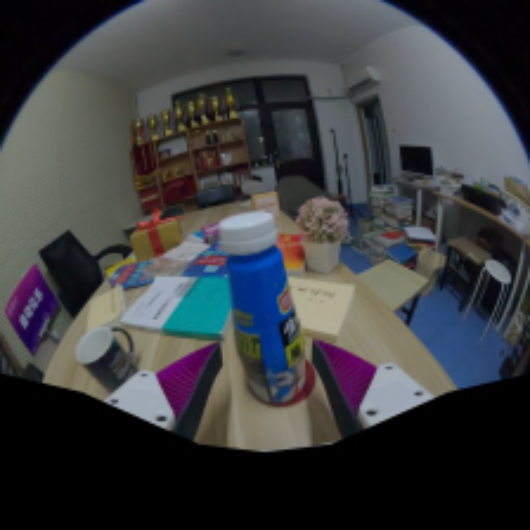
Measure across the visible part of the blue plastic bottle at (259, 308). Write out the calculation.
Actual span ~ 4.9 cm
Edges: (232, 314), (292, 302)
Apparent span = sqrt((292 - 232)**2 + (314 - 302)**2) = 61 px
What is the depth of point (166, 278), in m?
0.52
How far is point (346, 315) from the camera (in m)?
0.33
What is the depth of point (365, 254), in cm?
201.0
